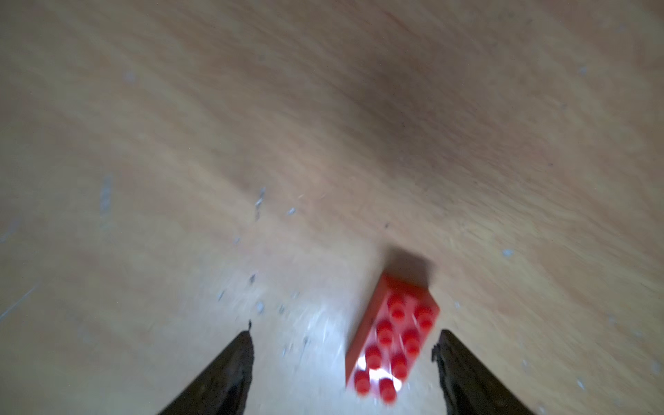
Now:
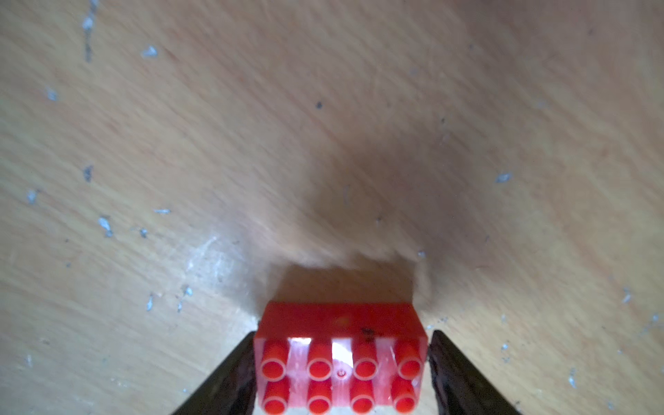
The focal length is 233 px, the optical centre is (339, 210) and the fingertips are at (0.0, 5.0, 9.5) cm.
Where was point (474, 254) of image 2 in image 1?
[493, 301]
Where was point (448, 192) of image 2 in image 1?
[471, 265]
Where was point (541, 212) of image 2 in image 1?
[536, 270]
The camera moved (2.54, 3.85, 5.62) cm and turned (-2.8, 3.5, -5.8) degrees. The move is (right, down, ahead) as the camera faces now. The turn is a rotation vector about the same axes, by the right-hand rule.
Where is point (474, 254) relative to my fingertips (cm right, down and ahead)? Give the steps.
Match in image 1: (493, 301)
Lens distortion: small, but non-square pixels can throw off triangulation
Depth by eye ≈ 9.9 cm
Right of the camera = (x - centre x) × depth / focal length = (474 - 339) × 9.9 / 233 = 5.7 cm
Down from the camera = (y - centre y) × depth / focal length = (254 - 210) × 9.9 / 233 = 1.9 cm
From the fingertips = (right, down, depth) - fingertips = (5.7, 1.9, 9.9) - (0.0, 5.0, 9.5) = (5.7, -3.1, 0.4) cm
If I closed now, would that point be between the fingertips? no
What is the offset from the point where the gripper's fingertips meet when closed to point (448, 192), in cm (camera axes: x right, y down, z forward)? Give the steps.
Match in image 1: (471, 265)
Lens distortion: small
With the camera's turn undone = (471, 265) rotated by (2.8, -3.5, 5.8) degrees = (446, 263)
Parallax in y = 263 - 192 = 71 px
Pixels from centre = 263 - 210 = 53 px
Depth = (focal length × move down - pixels from centre × move ahead) / parallax = (233 × 3.85 - 53 × 5.62) / 71 = (897.05 - 297.86) / 71 = 599.19 / 71 = 8.4 cm
Right of the camera = (x - centre x) × depth / focal length = (448 - 339) × 8.4 / 233 = 3.9 cm
Down from the camera = (y - centre y) × depth / focal length = (192 - 210) × 8.4 / 233 = -0.6 cm
From the fingertips = (right, down, depth) - fingertips = (3.9, -0.6, 8.4) - (0.0, 5.0, 9.5) = (3.9, -5.6, -1.1) cm
If I closed now, would that point be between the fingertips? no
